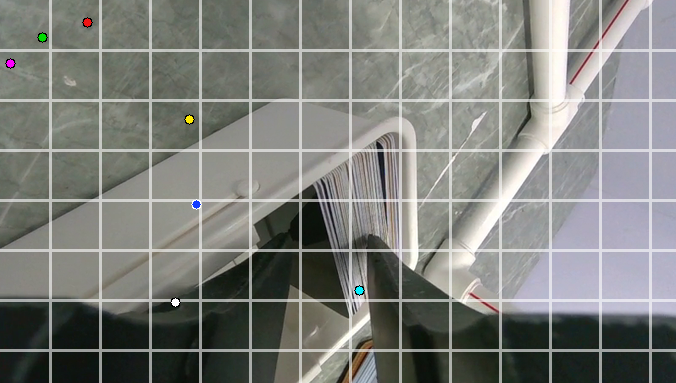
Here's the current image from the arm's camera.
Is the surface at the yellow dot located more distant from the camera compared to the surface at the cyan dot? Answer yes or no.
no

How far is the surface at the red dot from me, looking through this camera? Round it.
roughly 11 centimeters

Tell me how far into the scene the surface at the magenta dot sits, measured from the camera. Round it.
roughly 10 centimeters

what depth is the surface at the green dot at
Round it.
roughly 10 centimeters

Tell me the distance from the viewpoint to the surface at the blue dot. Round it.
roughly 11 centimeters

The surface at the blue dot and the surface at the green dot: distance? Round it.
roughly 6 centimeters

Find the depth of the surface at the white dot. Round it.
roughly 8 centimeters

